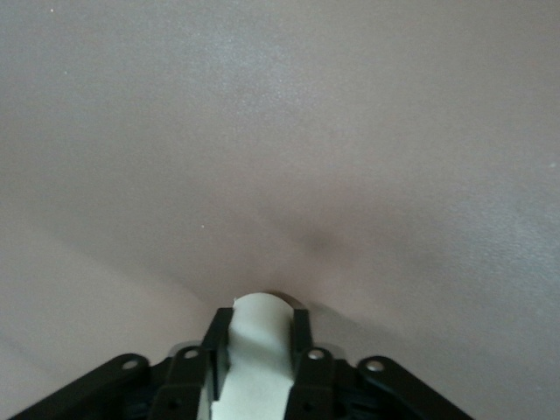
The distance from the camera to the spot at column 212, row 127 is 6.4 in.
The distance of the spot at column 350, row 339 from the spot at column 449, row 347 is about 1.8 in.
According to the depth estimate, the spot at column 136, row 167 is 6.8 in from the camera.
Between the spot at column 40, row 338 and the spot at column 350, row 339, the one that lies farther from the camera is the spot at column 40, row 338.
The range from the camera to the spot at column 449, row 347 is 6.3 in.
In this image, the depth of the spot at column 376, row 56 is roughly 5.6 in.
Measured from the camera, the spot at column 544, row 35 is 5.1 in away.
